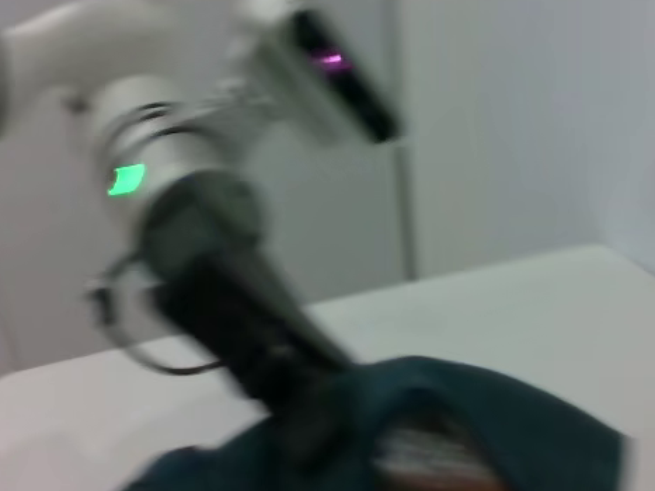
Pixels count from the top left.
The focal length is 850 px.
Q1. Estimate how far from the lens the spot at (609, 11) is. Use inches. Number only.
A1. 27.7

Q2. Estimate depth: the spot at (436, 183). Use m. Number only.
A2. 1.281

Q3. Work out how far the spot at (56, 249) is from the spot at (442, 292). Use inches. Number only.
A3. 36.0

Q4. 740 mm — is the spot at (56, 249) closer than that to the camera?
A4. No.

